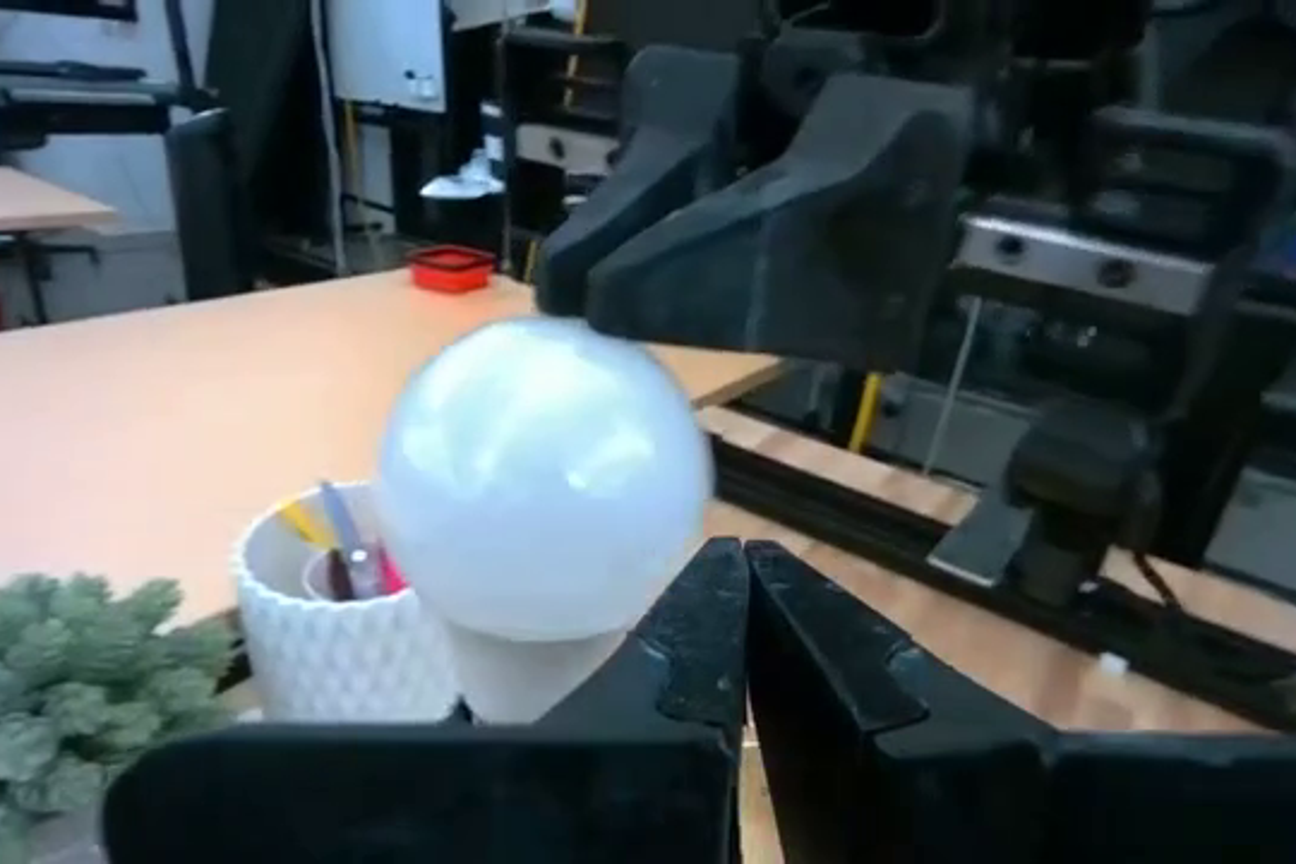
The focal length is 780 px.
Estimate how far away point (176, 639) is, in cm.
34.3
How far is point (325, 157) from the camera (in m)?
3.75
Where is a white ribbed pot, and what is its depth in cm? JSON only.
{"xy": [334, 608], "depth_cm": 34.9}
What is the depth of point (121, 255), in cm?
314.1
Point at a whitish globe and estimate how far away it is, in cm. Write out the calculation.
Position in the image: (543, 478)
Edge pixels: (405, 575), (699, 428)
Size in pixels = sqrt((699 - 405)^2 + (575 - 428)^2) = 329 px
Actual size: about 5.5 cm
Distance = focal length * actual size / size in pixels = 780 * 5.5 / 329 = 13.0 cm
